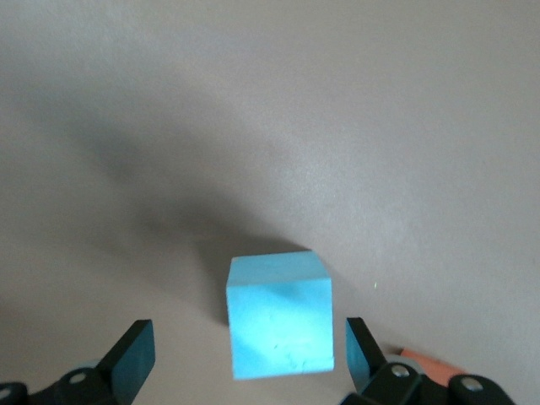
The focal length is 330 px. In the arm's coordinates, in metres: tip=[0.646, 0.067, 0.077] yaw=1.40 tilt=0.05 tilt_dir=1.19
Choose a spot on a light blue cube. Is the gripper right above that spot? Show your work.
Light blue cube: at (278, 293)
Spot straight below the gripper: (250, 300)
Gap right in the image ≈ 0.017 m
Gap up in the image ≈ 0.003 m
Image right, in the arm's axes = (cos(yaw), sin(yaw)) = (cos(1.40), sin(1.40)) = (0.170, 0.985)
Image up, in the arm's axes = (-sin(yaw), cos(yaw)) = (-0.985, 0.170)
Move = gap right × image right + gap up × image up = 0.017 × (0.170, 0.985) + 0.003 × (-0.985, 0.170) = (0.000, 0.017) m
New position = tip + move = (0.646, 0.067) + (0.000, 0.017) = (0.646, 0.084) m
Distance to move = √(0.000² + 0.017²) = 0.017 m
Lined up (within 0.02 m)? 0.017 < 0.02, so yes
